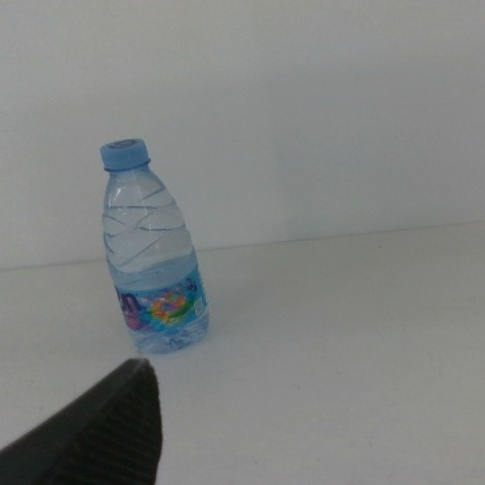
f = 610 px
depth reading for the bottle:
44.7 cm
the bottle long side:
16.3 cm
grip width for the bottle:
6.2 cm
